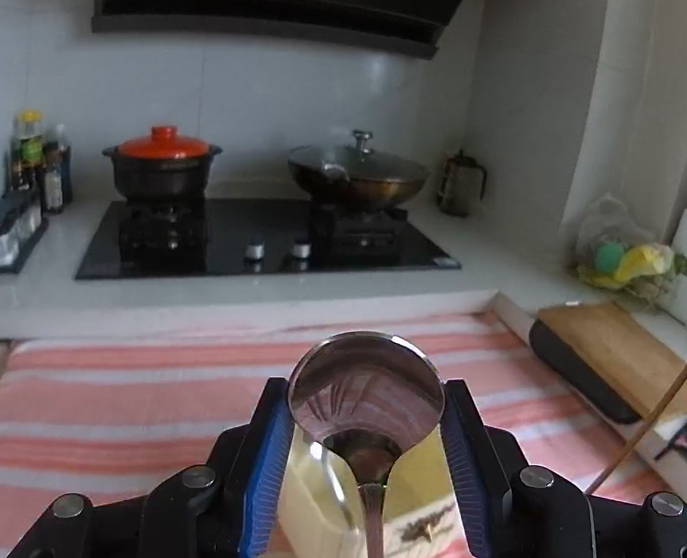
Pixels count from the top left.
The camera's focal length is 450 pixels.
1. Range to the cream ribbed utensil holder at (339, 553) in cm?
30.3
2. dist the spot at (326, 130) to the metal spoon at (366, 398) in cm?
117.4
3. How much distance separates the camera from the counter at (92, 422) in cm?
48.2
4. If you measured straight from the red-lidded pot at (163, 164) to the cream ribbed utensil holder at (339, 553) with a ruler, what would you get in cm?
71.7
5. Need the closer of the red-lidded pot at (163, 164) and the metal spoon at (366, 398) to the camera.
metal spoon
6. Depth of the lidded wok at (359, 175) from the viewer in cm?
86.0
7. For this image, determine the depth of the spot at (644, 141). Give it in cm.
87.3
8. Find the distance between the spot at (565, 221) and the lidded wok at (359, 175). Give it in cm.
50.4
